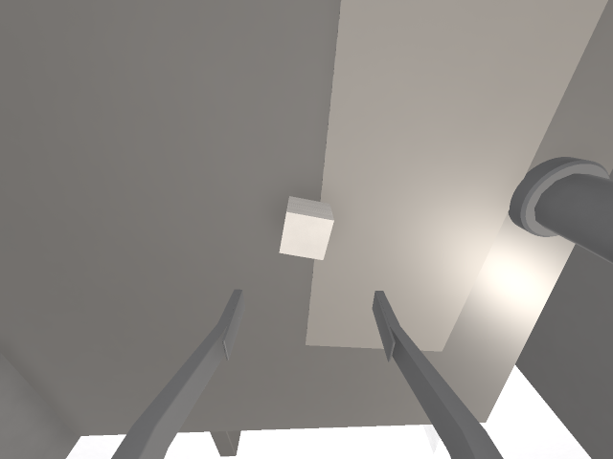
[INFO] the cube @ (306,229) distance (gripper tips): 9.8 centimetres.
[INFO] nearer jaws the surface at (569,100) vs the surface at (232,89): The surface at (232,89).
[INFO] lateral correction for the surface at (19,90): Left: 28.4 centimetres.
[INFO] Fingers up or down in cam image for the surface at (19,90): Up.
